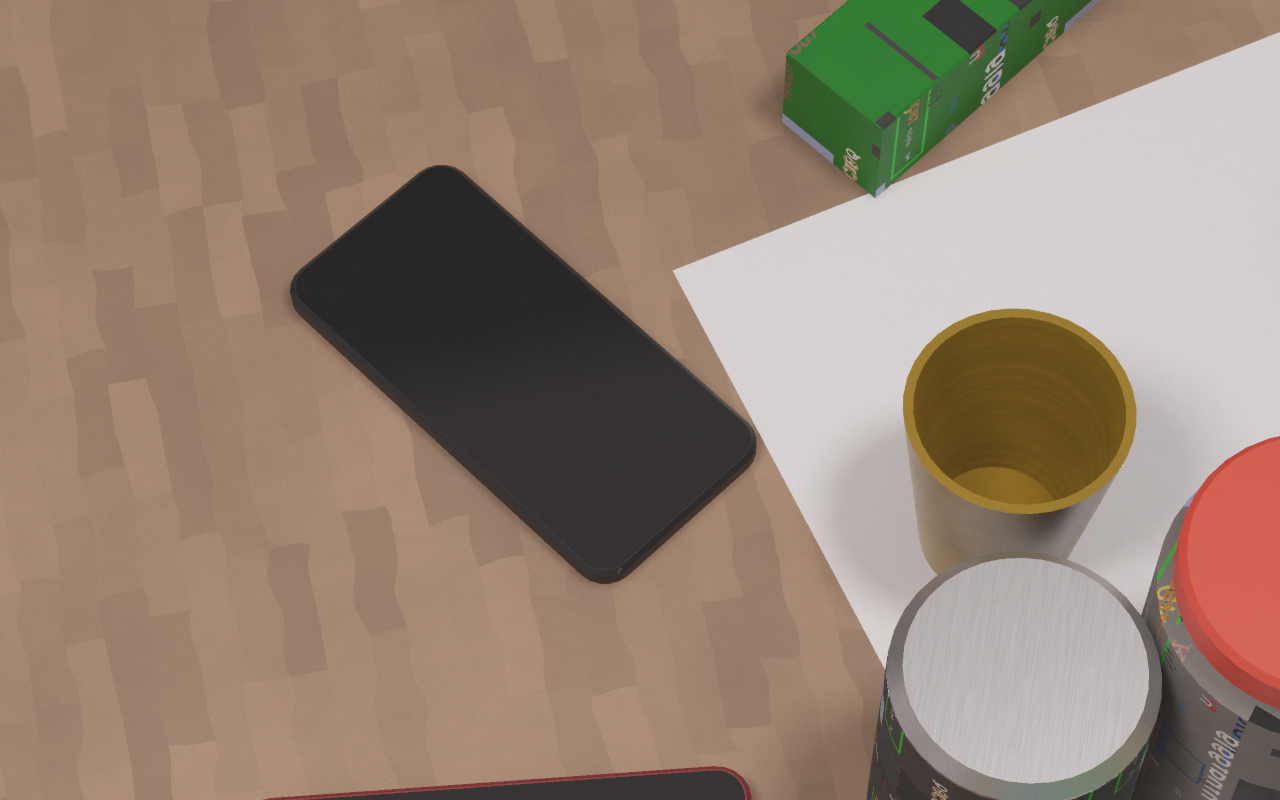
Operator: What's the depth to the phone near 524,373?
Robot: about 1.075 metres
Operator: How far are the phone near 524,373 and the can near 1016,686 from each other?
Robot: about 0.229 metres
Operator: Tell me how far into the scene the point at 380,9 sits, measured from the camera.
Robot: about 1.152 metres
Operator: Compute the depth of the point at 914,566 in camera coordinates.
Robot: about 1.052 metres
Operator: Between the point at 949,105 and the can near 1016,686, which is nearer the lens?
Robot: the can near 1016,686
